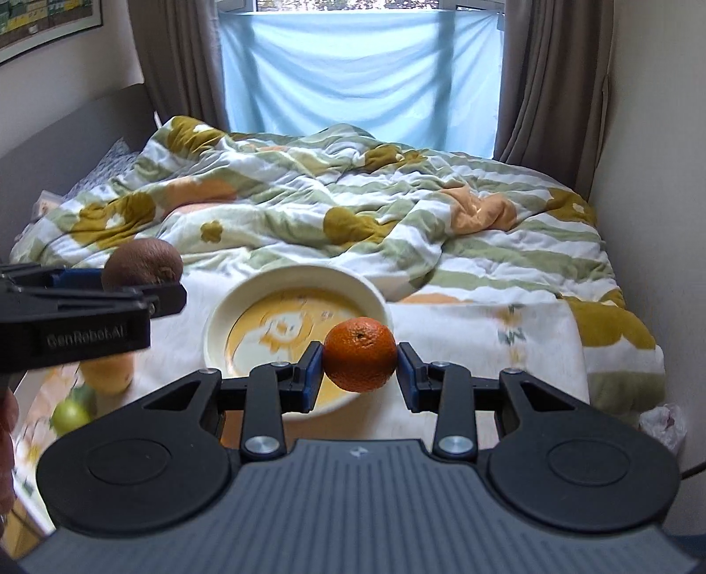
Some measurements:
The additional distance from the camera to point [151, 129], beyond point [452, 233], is 546 millimetres.
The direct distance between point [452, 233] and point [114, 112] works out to 1516 millimetres.
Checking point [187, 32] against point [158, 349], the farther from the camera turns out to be point [187, 32].
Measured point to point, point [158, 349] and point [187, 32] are 1423 millimetres apart.
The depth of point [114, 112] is 1063 millimetres.
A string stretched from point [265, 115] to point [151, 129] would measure 614 millimetres.
